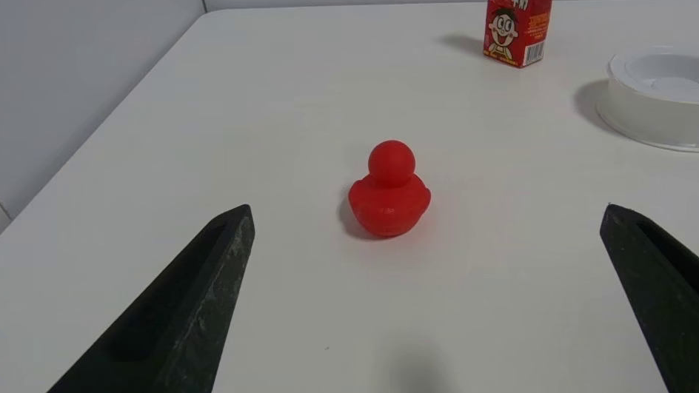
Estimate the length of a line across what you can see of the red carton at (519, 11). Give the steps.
Physical size ≈ 5.4 cm
Opposite edges: (487, 8), (549, 14)
Size in the image = √((549 − 487)² + (14 − 8)²) = 62 px
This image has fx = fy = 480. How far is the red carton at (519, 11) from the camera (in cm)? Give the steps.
Distance = focal length × physical size ÷ size in the image = 480 × 5.4 ÷ 62 = 41.8 cm
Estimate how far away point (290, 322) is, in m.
0.230
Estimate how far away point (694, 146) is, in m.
0.328
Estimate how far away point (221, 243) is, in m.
0.106
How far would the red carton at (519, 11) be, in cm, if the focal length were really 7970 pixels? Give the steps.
Distance = focal length × physical size ÷ size in the image = 7970 × 5.4 ÷ 62 = 694.2 cm
